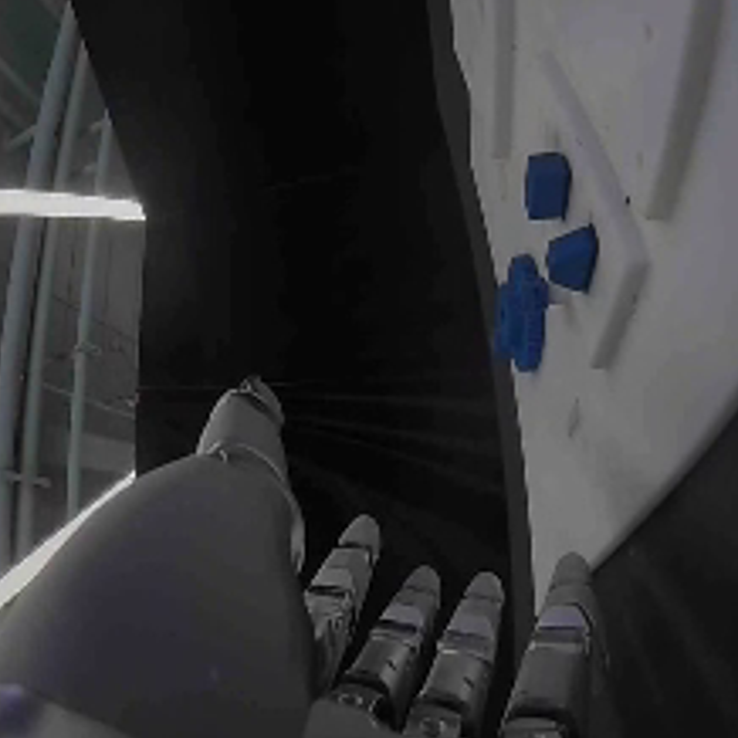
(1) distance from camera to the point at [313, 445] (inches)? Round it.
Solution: Depth: 50 inches.
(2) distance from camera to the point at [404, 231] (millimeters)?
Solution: Approximately 1417 millimeters.
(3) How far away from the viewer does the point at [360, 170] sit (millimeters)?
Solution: That's 1520 millimeters.
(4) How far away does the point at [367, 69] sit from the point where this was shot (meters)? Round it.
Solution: That's 1.32 meters.
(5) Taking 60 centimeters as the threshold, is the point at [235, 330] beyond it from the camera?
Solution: Yes.
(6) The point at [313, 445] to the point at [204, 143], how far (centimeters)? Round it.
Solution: Estimated: 97 centimeters.
